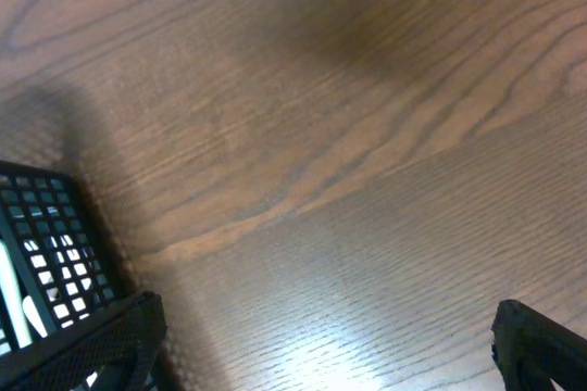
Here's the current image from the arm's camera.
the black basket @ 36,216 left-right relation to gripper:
left
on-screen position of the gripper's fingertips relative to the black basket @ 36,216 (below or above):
below
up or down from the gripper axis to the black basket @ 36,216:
down
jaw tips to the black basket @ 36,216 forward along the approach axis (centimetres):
14.0
